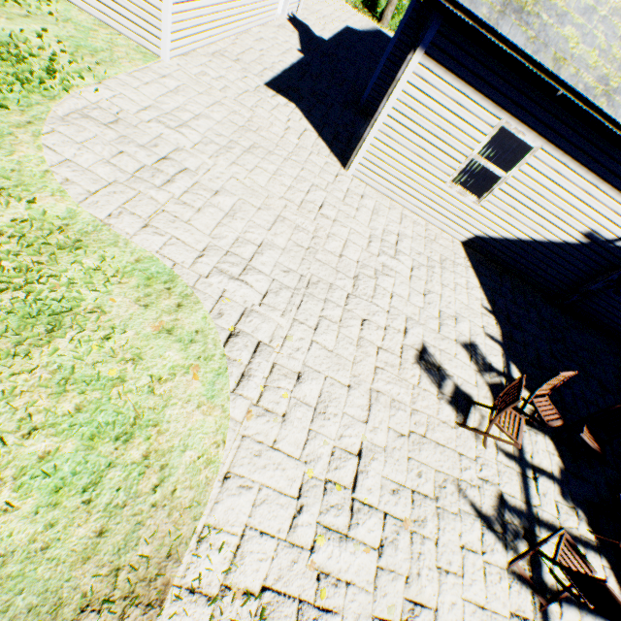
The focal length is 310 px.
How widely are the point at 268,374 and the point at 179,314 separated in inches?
54.8

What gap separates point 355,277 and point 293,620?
4664 mm

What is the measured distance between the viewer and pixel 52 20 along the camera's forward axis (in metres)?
6.18

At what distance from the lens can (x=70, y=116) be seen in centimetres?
504

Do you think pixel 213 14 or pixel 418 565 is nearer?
pixel 418 565

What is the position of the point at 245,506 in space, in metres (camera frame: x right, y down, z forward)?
(-0.68, 2.03, 3.23)

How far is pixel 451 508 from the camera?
13.6 feet

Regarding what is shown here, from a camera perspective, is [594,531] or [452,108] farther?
[452,108]

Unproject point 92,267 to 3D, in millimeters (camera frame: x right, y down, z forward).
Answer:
(-2736, -542, 3900)

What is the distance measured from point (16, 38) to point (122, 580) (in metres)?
8.47

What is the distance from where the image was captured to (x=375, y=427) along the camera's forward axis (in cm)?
433

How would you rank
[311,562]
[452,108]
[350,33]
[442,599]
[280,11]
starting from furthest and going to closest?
[350,33] > [280,11] > [452,108] > [442,599] > [311,562]

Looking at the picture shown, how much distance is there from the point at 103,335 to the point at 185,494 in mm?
1963

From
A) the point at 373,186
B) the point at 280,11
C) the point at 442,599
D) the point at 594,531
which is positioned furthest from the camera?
the point at 280,11

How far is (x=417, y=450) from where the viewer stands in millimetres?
4410

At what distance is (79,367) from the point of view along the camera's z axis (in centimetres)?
328

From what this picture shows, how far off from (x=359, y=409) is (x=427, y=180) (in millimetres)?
5766

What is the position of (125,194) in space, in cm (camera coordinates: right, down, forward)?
(-279, -175, 468)

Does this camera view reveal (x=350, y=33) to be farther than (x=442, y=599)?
Yes

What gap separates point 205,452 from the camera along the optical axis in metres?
3.34

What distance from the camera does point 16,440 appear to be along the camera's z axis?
9.16 ft

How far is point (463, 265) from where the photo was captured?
7688mm

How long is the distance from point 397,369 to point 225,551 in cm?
333
